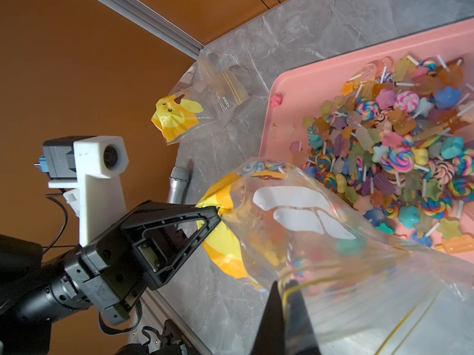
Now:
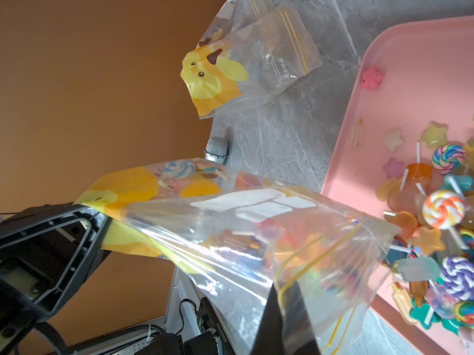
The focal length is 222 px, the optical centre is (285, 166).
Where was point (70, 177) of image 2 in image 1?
[41, 212]
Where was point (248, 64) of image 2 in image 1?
[202, 103]
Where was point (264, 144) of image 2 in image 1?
[218, 161]
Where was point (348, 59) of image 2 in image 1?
[264, 95]
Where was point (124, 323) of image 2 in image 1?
out of view
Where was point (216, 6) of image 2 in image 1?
[178, 78]
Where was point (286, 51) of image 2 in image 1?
[226, 93]
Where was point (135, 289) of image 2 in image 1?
[89, 340]
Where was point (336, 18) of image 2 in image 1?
[257, 74]
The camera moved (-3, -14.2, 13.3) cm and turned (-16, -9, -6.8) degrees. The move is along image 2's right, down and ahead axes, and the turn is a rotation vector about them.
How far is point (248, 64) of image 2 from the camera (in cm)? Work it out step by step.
In image 1: (202, 103)
Lens distortion: small, but non-square pixels can throw off triangulation
Depth: about 31.0 cm
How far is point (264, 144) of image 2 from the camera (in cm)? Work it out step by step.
In image 1: (218, 161)
Lens distortion: small
With the camera's turn undone = (218, 161) rotated by (16, 9, 6.8) degrees = (257, 92)
Parallax in y = 92 - 144 = -52 px
Pixels from centre = 92 - 166 = -74 px
Depth = (focal length * move down - pixels from centre * move ahead) / parallax = (222 * (-14.2) - (-74) * 13.3) / (-52) = (-3152.4 - (-984.2)) / (-52) = -2168.2 / (-52) = 41.7 cm
